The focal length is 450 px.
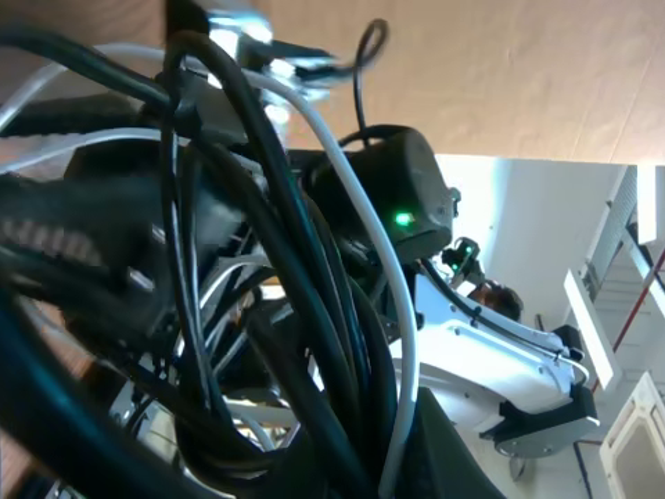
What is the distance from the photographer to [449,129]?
0.851 metres

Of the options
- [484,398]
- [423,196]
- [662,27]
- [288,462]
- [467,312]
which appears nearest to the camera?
[288,462]

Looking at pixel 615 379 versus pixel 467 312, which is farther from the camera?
pixel 615 379

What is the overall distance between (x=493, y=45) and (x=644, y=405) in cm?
273.3

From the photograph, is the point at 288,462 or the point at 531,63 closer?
the point at 288,462

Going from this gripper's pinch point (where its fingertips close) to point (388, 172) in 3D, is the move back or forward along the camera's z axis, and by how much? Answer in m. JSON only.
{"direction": "forward", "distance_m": 0.130}

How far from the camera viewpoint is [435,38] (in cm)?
75.0

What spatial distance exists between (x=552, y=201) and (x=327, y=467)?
3975mm

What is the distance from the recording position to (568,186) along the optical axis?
3479 mm

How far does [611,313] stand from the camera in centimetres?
355.0

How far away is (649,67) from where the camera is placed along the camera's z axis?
2.393 feet

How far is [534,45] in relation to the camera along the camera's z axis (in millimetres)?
732

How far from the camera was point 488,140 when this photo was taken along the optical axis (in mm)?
857

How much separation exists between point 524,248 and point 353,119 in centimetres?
345.3

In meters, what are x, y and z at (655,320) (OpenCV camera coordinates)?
(2.582, 0.572, 3.331)

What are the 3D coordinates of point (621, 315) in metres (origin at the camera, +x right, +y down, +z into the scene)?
(2.390, 0.547, 3.487)

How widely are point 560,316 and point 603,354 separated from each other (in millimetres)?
1166

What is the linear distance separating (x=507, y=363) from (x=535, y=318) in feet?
14.653

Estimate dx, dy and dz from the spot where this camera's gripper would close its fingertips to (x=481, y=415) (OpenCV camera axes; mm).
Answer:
(132, 123, 318)

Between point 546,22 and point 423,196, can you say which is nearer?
point 423,196

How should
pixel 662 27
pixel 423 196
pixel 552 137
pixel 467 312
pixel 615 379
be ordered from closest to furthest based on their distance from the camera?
pixel 423 196 → pixel 467 312 → pixel 662 27 → pixel 552 137 → pixel 615 379

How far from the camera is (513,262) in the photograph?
3.971m

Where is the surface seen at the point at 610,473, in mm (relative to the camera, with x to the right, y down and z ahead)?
(1810, 1464, 2743)

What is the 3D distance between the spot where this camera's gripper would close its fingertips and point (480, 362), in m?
0.281

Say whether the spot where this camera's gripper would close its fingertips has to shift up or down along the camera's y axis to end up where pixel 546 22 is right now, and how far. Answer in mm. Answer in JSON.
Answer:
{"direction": "up", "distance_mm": 409}

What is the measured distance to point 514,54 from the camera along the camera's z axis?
2.453 ft

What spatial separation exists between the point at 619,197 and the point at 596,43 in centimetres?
330.9
